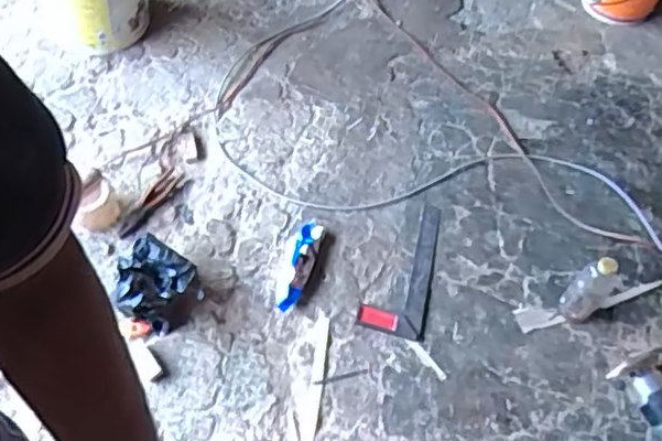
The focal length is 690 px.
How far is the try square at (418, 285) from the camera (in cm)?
139.2
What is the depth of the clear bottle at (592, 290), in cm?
125.8
